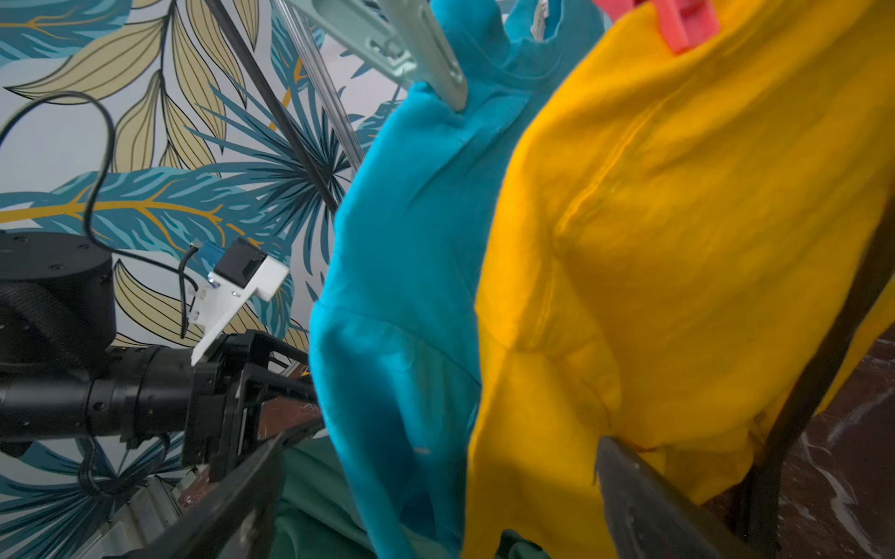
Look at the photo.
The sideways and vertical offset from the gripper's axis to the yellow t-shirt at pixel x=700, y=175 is 8.9 centimeters to the right and 6.8 centimeters up.
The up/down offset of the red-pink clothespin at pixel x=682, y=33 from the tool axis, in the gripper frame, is 10.4 centimeters up.
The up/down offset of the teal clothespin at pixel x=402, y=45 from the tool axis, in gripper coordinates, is 10.4 centimeters up.
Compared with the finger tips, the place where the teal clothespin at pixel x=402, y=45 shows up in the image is higher.
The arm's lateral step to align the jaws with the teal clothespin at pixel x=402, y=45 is 1.3 centimeters to the left.
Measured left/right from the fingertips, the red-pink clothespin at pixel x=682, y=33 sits 6.3 centimeters to the right.
